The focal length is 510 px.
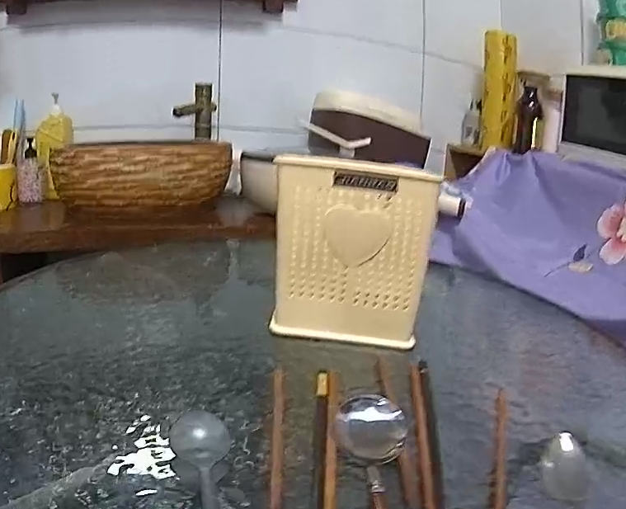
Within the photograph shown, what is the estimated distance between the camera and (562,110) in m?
1.180

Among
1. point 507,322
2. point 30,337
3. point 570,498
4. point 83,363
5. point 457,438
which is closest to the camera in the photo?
point 570,498

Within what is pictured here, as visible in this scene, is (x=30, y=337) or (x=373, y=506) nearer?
(x=373, y=506)

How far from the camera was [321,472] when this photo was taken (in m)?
0.265

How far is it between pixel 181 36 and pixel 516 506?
129.3 centimetres

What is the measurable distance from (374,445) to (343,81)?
4.169ft

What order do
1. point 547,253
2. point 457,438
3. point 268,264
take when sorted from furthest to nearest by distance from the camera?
point 547,253 → point 268,264 → point 457,438

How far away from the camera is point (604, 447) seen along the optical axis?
33.1 cm

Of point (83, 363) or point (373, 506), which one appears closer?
point (373, 506)

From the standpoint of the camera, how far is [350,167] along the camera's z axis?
413mm

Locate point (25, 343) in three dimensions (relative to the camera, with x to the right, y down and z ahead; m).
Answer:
(-0.248, 0.071, 0.382)

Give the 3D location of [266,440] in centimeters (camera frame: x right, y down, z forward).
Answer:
(-2.6, 11.3, 29.2)

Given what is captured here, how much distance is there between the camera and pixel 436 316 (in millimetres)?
560

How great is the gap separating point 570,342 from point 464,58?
3.944 ft

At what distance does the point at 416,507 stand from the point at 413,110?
54.69 inches

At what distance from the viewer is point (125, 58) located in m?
1.200

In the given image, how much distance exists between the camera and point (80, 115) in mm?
1194

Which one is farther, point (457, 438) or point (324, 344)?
point (324, 344)

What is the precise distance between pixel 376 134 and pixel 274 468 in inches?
40.67

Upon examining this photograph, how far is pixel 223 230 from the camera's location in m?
0.902

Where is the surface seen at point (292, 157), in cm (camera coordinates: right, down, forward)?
(-1.5, -8.5, 43.5)

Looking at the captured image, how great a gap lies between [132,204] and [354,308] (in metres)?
0.597

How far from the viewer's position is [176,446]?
0.876 feet
